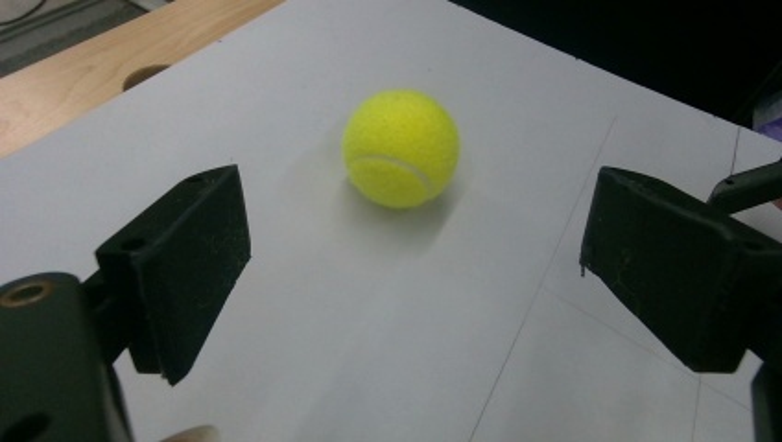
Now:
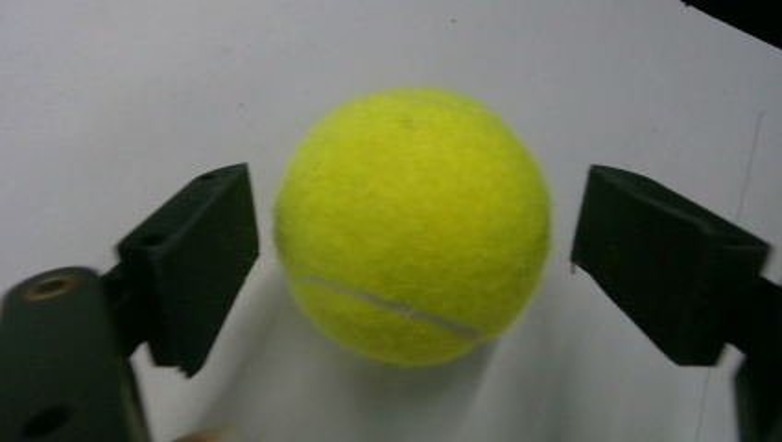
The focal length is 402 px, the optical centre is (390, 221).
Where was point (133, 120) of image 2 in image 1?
[261, 119]
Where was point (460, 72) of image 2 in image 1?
[432, 97]
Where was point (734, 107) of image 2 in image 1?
[599, 115]
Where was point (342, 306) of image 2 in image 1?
[373, 165]
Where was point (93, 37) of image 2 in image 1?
[236, 81]
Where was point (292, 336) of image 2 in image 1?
[346, 210]
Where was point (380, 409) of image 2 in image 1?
[389, 240]
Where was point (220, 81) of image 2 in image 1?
[302, 101]
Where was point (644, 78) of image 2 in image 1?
[544, 99]
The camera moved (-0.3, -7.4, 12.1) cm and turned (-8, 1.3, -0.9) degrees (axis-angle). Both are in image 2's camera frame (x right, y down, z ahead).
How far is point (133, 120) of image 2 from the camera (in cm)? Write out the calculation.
Same point in image 1: (261, 119)
Lens distortion: small
Without the rotation = (261, 119) rotated by (8, -1.3, 0.9) degrees = (247, 53)
Disparity in x = 247 - 133 = 114 px
Pixels from centre = 247 - 390 = -143 px
Depth = (focal length * move right - pixels from centre * move ahead) / disparity = (402 * (-0.3) - (-143) * 12.1) / 114 = (-120.6 - (-1730.3)) / 114 = 1609.7 / 114 = 14.1 cm
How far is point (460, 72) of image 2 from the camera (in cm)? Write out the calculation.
Same point in image 1: (432, 97)
Lens distortion: small
Without the rotation = (432, 97) rotated by (8, -1.3, 0.9) degrees = (427, 33)
Disparity in y = 33 - 72 = -39 px
Pixels from centre = 33 - 221 = -188 px
Depth = (focal length * move down - pixels from centre * move ahead) / disparity = (402 * (-7.4) - (-188) * 12.1) / (-39) = (-2974.8 - (-2274.8)) / (-39) = -700 / (-39) = 17.9 cm
